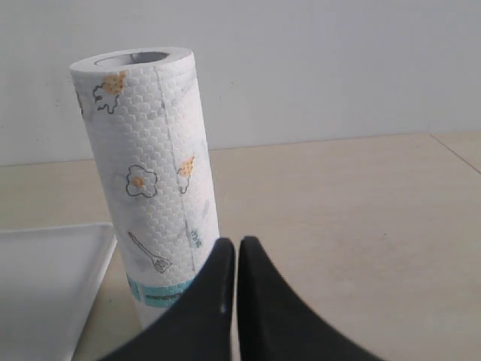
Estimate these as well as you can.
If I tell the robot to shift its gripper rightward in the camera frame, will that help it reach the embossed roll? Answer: no
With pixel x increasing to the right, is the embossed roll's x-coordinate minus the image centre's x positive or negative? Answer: negative
